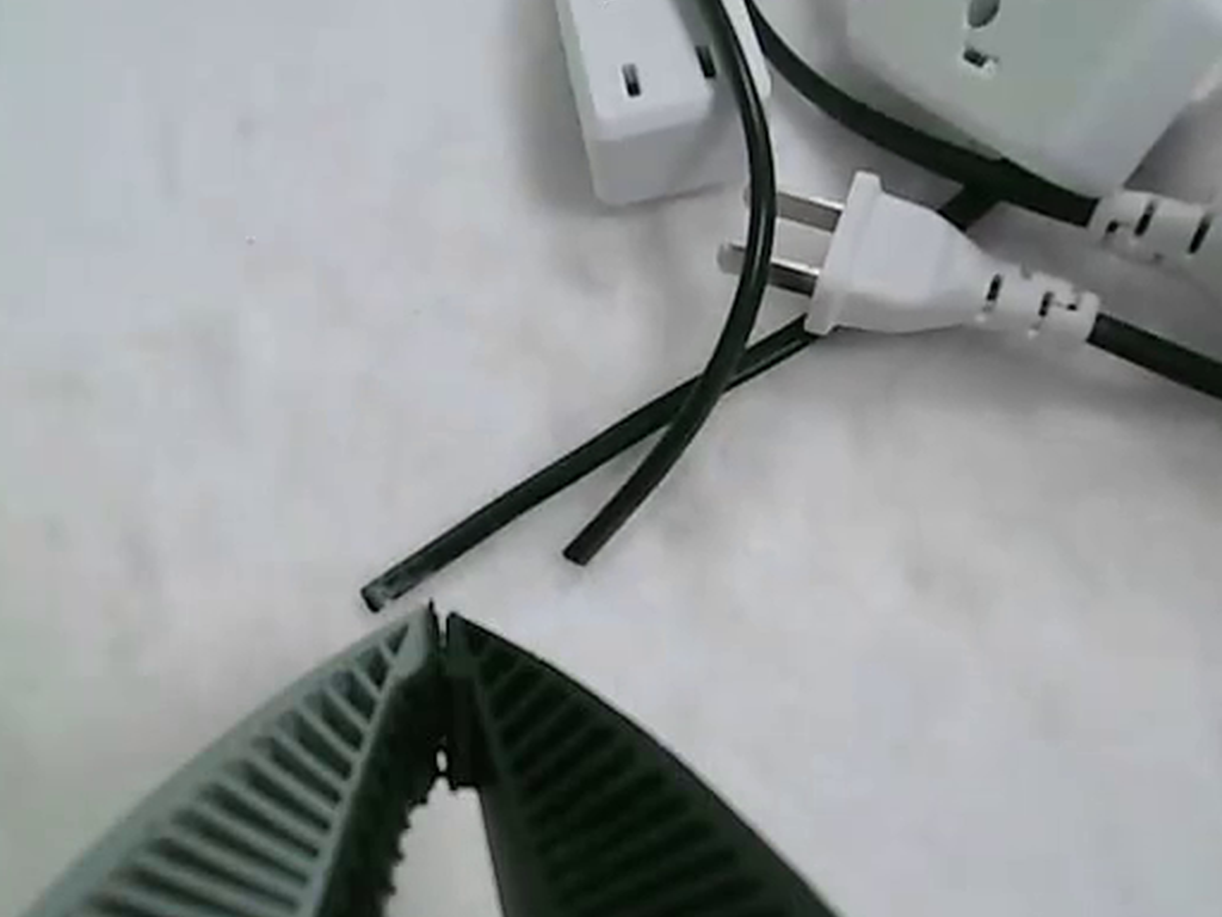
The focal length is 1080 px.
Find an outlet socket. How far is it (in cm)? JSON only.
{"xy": [645, 22], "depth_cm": 15.6}
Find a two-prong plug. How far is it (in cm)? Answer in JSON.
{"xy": [900, 268], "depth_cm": 14.1}
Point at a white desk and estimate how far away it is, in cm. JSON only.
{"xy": [101, 235], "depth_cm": 17.8}
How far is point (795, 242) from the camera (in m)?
0.154
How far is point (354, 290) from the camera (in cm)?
16.7
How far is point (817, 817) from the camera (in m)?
0.136
